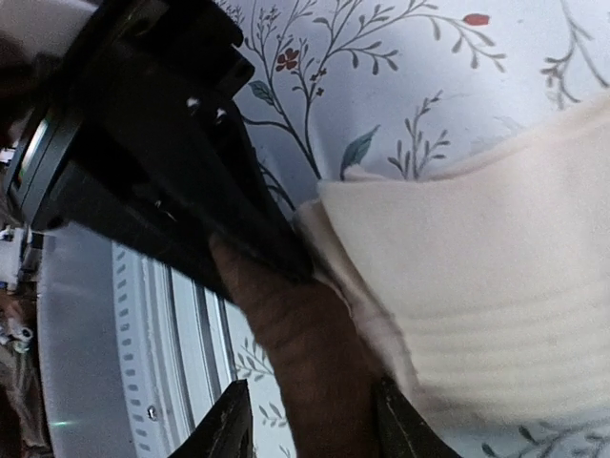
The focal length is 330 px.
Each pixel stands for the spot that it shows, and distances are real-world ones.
### What's the straight distance from the spot at pixel [73, 331] over to the spot at pixel [333, 241]?
33.6 cm

### Can you tell if the spot at pixel [309, 105] is more than 30 cm away from the camera? Return a boolean.
False

### Based on this photo, what's the distance between the spot at pixel [145, 421] and the spot at pixel [58, 318]?
27.4 cm

### how far is the spot at pixel [309, 105] from the spot at pixel [505, 415] in real life
14.2 cm

### I want the one farther from the camera, the spot at pixel [333, 241] or the spot at pixel [58, 318].
The spot at pixel [58, 318]

### Which of the spot at pixel [505, 415] or the spot at pixel [73, 331] is the shorter distance from the camera?
The spot at pixel [505, 415]

### Estimate how far from the lens the spot at pixel [145, 421] is.
17.4 cm

### Tell me the distance from the viewpoint to the spot at pixel [380, 130].
11.7 cm

